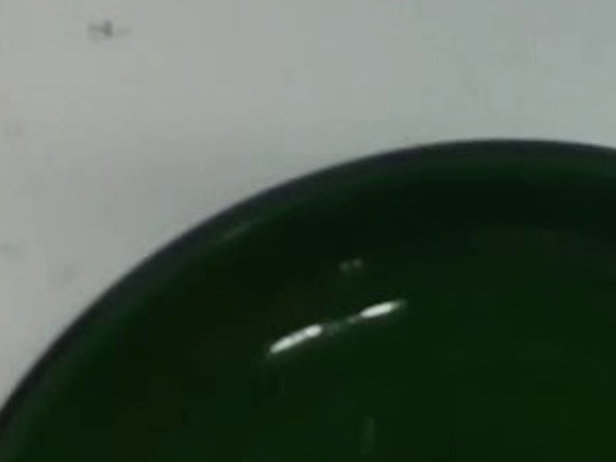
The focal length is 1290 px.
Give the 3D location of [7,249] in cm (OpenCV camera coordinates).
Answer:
(-7.1, 0.5, 32.2)

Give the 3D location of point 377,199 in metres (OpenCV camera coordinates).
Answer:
(0.015, -0.007, 0.275)

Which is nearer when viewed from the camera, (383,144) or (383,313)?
(383,313)

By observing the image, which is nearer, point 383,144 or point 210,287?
point 210,287

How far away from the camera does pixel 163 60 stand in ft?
1.12

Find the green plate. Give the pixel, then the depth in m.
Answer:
(199, 454), 0.275 m

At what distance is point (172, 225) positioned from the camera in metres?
0.32

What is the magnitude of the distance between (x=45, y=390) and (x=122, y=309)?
0.072 feet

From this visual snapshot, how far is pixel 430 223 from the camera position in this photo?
0.916 ft

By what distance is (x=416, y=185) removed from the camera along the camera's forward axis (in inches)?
10.80

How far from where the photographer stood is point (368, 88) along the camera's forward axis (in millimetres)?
328

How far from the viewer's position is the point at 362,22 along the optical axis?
13.33 inches

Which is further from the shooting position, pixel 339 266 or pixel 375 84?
pixel 375 84

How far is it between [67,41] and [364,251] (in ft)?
0.37

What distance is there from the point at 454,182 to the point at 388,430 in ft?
0.18

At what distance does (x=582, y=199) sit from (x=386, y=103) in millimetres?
71

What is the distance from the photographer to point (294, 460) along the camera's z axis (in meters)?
0.28

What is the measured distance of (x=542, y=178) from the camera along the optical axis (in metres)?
0.27
